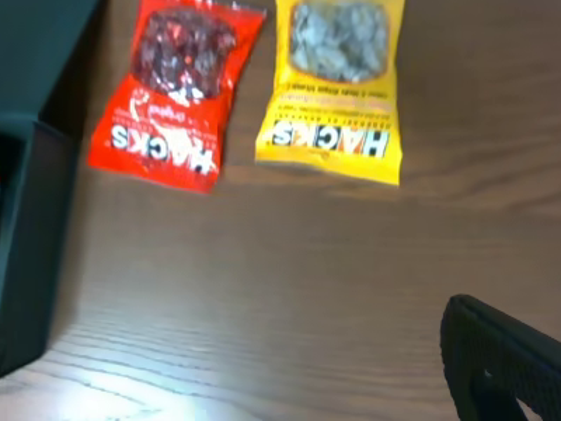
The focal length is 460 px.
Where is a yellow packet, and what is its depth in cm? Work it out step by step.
Pixel: (331, 119)
Opposite edges: (277, 71), (395, 84)
Apparent size = sqrt((395 - 277)**2 + (84 - 71)**2) = 119 px
Physical size ~ 9.3 cm
Depth = focal length * physical size / apparent size = 460 * 9.3 / 119 = 35.9 cm
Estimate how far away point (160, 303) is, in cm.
37.2
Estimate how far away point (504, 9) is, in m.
0.383
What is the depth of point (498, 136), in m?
0.365
